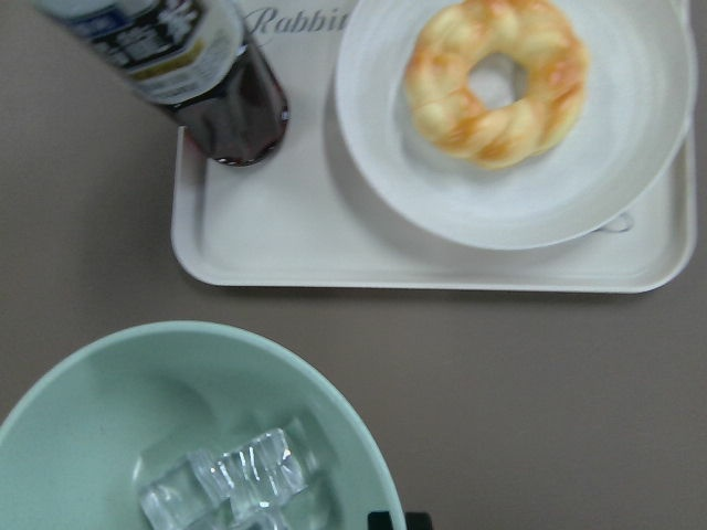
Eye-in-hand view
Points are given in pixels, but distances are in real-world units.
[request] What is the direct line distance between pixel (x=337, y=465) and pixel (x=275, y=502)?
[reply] The distance from pixel (x=337, y=465) to pixel (x=275, y=502) is 2.9 cm.
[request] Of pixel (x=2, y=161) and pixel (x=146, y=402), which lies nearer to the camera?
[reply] Of pixel (x=2, y=161) and pixel (x=146, y=402), the camera is closer to pixel (x=146, y=402).
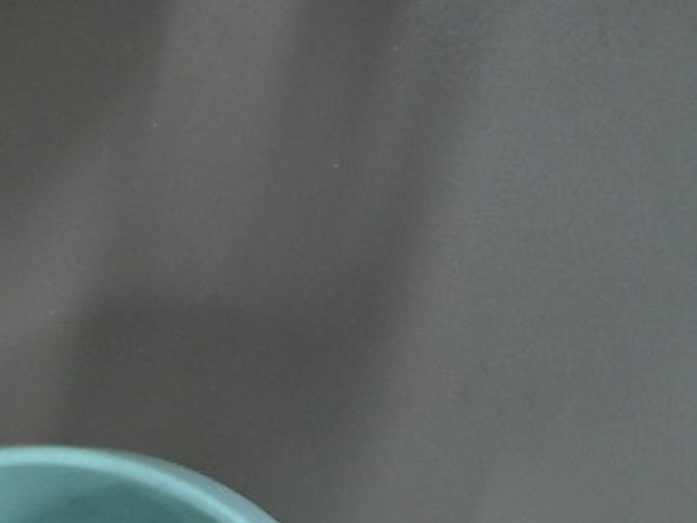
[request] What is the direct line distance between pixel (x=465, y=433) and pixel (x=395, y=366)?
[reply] The distance from pixel (x=465, y=433) to pixel (x=395, y=366) is 2.5 cm.
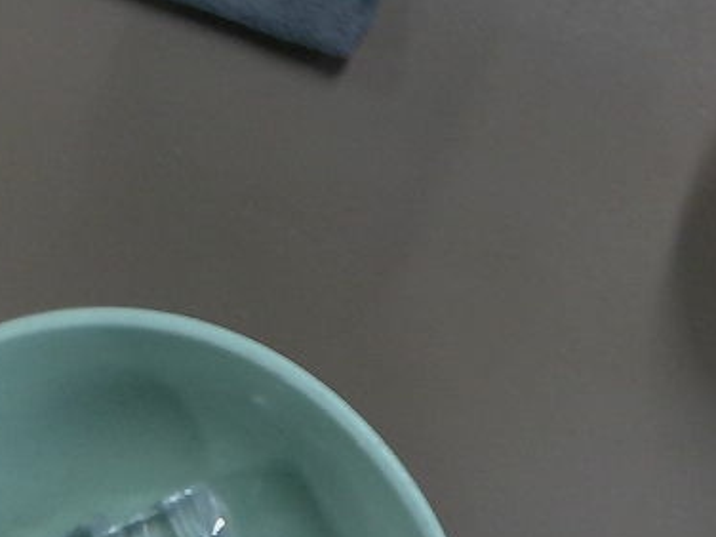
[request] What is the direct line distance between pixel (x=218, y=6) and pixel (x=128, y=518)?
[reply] The distance from pixel (x=218, y=6) to pixel (x=128, y=518) is 21.8 cm.
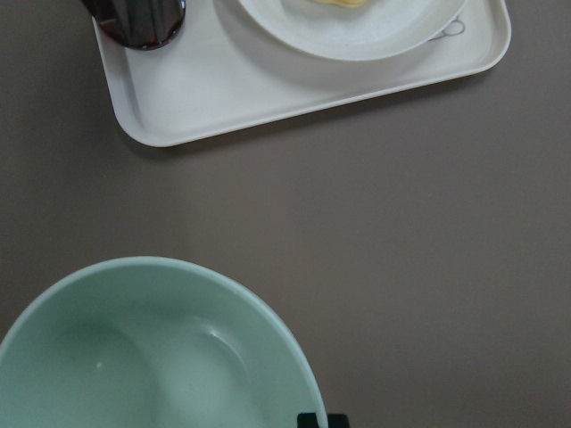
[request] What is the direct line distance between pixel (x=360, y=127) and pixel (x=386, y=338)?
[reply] The distance from pixel (x=360, y=127) to pixel (x=386, y=338) is 16.4 cm.
